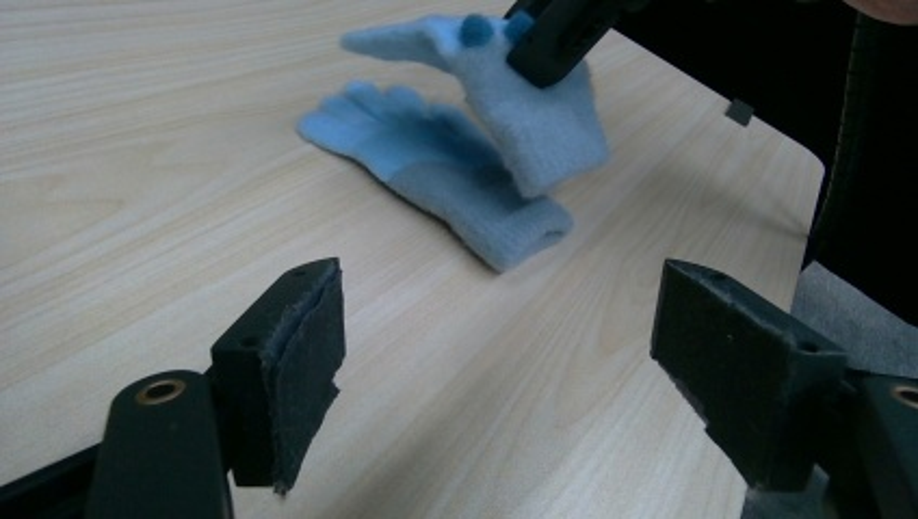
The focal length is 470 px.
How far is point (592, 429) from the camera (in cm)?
16.8
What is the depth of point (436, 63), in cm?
18.3
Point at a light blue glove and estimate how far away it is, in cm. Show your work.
Pixel: (412, 139)
Edges: (339, 95), (555, 243)
Apparent size = √((555 − 339)² + (243 − 95)²) = 262 px
Actual size ≈ 13.4 cm
Depth = focal length × actual size / apparent size = 470 × 13.4 / 262 = 24.0 cm
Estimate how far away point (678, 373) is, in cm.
9.2
